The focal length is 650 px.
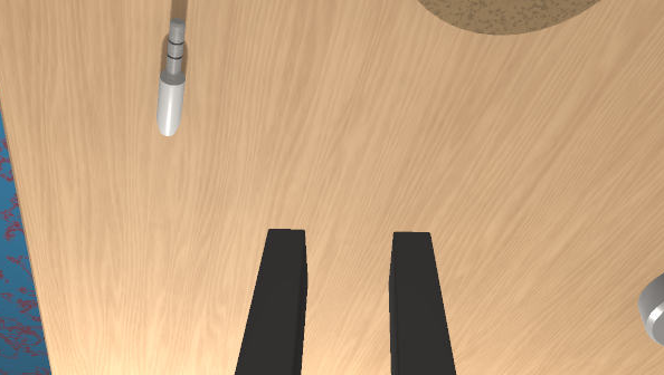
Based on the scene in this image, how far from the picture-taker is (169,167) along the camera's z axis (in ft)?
1.111

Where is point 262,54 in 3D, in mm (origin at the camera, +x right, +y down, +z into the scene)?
(-31, -59, 284)

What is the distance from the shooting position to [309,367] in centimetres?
50.5

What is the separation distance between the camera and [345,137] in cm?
32.1

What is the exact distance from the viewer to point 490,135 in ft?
1.043

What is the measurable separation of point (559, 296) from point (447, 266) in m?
0.084

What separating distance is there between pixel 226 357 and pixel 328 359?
0.255 feet

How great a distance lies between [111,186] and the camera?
0.350 m

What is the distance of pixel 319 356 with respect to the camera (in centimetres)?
49.1

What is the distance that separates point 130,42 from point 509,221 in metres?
0.223

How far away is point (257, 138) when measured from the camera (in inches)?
12.68

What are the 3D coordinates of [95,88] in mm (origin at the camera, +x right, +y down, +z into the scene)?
(-109, -46, 300)

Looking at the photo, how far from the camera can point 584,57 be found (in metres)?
0.283
